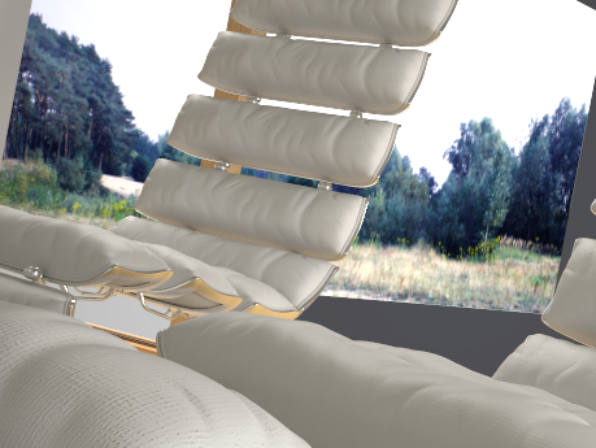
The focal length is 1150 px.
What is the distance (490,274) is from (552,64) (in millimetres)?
500

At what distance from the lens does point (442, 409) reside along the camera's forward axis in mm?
818

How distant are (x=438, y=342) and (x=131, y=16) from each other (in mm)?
17139

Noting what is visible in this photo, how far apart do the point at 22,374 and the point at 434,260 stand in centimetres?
224

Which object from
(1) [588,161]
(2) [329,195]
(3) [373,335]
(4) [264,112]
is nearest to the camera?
(2) [329,195]

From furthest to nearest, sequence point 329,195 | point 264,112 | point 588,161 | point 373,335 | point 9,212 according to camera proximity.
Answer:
1. point 373,335
2. point 588,161
3. point 264,112
4. point 329,195
5. point 9,212

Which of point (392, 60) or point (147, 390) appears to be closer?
point (147, 390)

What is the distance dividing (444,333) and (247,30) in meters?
0.92

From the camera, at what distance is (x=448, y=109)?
8.79 ft

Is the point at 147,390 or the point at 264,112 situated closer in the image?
the point at 147,390

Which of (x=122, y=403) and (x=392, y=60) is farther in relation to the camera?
(x=392, y=60)

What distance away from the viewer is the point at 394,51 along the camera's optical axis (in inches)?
87.8

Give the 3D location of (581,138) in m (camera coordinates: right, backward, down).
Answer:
(0.63, -2.52, -0.19)

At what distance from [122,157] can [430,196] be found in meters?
17.1

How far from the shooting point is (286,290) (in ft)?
6.75

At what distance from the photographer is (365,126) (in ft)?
7.14

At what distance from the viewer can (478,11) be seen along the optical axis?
2655 mm

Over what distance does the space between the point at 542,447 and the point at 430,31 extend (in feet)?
5.20

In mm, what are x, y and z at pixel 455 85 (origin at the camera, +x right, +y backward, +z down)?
(367, -2674, -326)

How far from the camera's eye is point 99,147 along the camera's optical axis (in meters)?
19.1

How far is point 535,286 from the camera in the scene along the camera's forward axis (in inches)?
100

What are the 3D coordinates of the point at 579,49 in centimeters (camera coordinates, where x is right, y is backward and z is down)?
(63, -253, -39)

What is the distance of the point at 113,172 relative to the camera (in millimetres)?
19362
